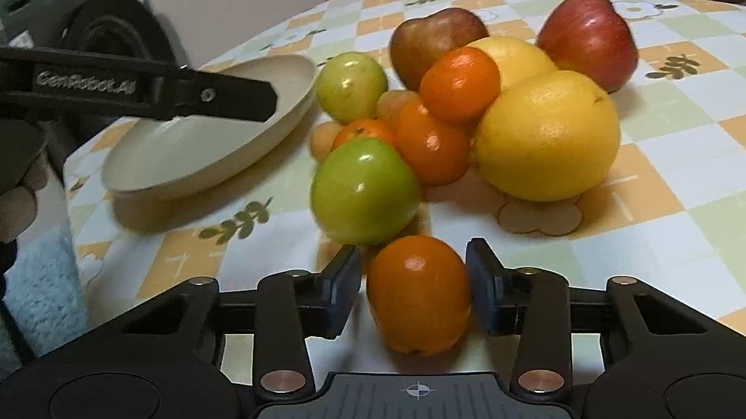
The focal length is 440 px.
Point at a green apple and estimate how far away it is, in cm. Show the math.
Position in the image: (363, 194)
Edge pixels: (321, 228), (403, 161)
Span in pixels = √((403 − 321)² + (228 − 161)²) = 106 px
Real span ≈ 4.5 cm
Distance = focal length × real span ÷ span in pixels = 440 × 4.5 ÷ 106 = 18.7 cm
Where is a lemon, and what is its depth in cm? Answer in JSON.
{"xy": [545, 141], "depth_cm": 16.1}
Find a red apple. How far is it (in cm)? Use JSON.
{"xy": [584, 36], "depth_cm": 21.9}
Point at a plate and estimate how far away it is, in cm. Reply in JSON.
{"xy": [180, 157], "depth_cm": 31.8}
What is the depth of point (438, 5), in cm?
49.0
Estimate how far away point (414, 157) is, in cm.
20.7
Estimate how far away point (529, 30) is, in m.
0.37
